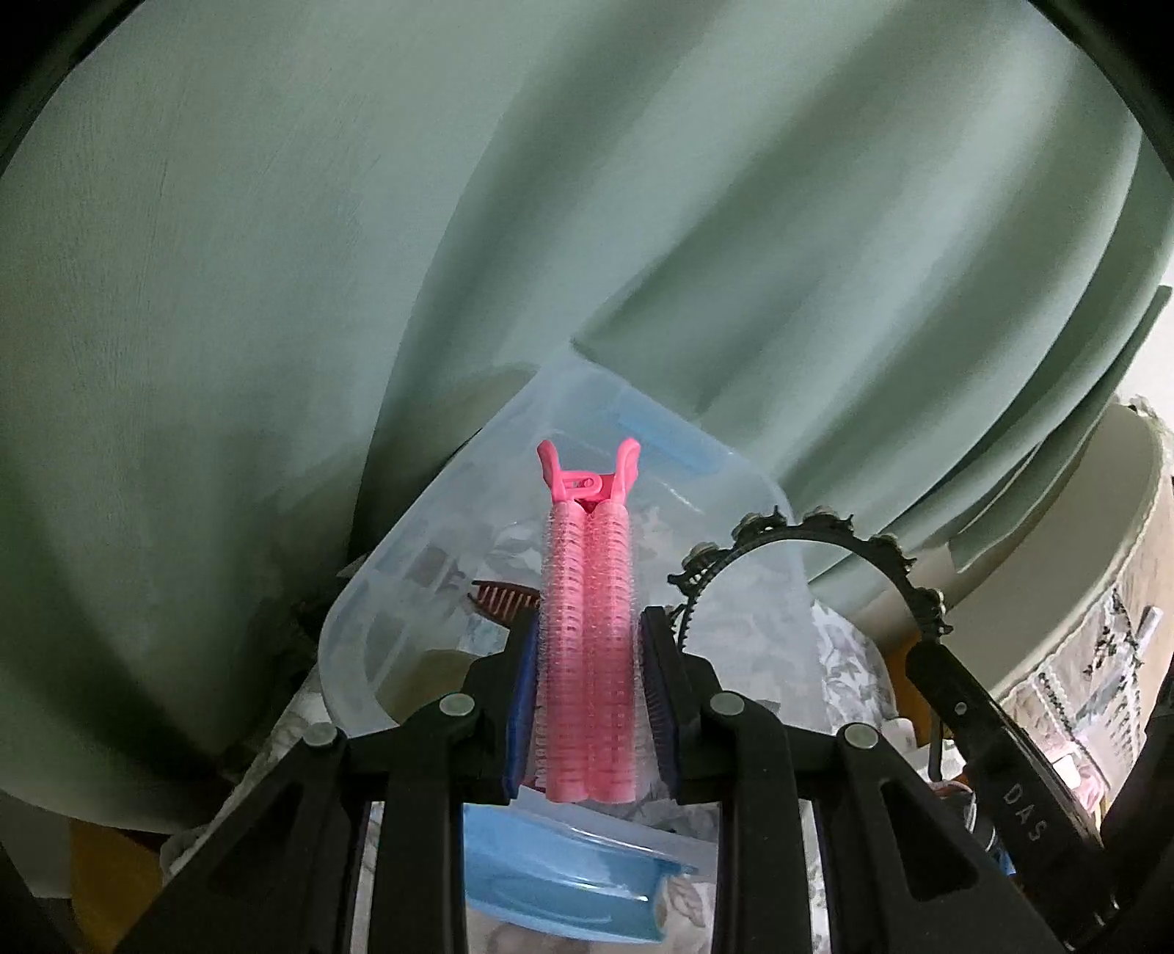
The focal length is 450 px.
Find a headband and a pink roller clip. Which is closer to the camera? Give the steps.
Headband: pixel (815, 529), depth ≈ 16.5 cm
Pink roller clip: pixel (588, 646), depth ≈ 10.6 cm
Compare the depths: 10.6 < 16.5
Closer: pink roller clip
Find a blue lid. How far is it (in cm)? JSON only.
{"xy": [558, 881], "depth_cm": 11.4}
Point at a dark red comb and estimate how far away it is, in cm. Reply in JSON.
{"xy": [503, 599], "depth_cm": 33.5}
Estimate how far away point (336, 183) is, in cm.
15.5
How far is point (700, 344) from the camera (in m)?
0.396
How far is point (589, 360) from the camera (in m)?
0.452
